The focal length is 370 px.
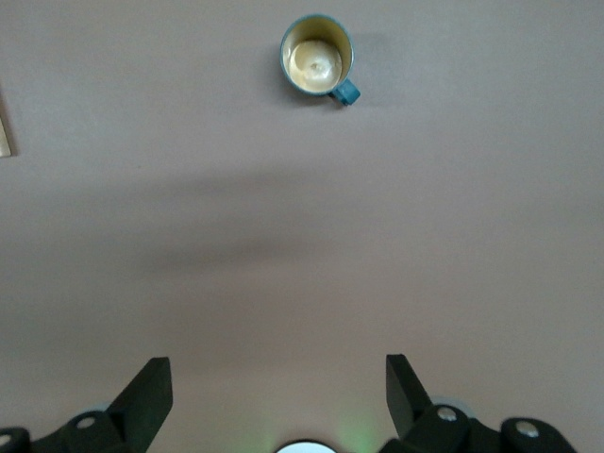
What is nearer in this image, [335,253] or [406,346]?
[335,253]

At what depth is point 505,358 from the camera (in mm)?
611

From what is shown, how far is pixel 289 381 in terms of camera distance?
0.633m

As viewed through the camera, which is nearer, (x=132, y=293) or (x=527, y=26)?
(x=527, y=26)

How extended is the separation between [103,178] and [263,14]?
1.077 feet

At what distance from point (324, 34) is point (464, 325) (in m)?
0.489

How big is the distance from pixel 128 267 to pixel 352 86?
435 mm

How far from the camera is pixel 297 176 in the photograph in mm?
534

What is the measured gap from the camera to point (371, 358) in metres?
0.616

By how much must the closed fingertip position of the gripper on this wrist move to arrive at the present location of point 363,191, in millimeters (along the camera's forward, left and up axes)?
(374, -98, 114)

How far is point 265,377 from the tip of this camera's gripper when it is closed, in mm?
512

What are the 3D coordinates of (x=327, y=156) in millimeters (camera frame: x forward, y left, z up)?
(525, -32, 103)

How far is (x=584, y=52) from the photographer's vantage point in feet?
1.567

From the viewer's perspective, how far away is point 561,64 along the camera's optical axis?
0.483 m

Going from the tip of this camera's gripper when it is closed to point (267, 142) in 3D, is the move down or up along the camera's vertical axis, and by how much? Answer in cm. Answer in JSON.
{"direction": "up", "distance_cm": 18.2}

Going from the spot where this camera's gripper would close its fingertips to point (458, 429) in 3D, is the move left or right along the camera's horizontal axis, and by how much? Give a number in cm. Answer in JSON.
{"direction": "right", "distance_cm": 5.2}

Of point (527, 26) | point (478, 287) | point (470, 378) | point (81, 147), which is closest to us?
point (527, 26)

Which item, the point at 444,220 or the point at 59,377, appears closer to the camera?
the point at 444,220

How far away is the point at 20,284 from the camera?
23.36 inches

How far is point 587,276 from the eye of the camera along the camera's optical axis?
1.859ft

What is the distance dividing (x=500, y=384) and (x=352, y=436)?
0.908ft

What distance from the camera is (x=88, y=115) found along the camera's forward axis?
516 mm

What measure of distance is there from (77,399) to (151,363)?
0.670m

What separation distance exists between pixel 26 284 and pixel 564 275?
2.834 ft

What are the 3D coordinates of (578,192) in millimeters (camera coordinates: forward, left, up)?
(529, -402, 53)

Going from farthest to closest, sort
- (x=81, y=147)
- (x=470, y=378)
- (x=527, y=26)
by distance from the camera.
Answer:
(x=470, y=378) → (x=81, y=147) → (x=527, y=26)

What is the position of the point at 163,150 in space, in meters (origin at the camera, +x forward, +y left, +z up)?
(0.528, 0.204, 0.112)
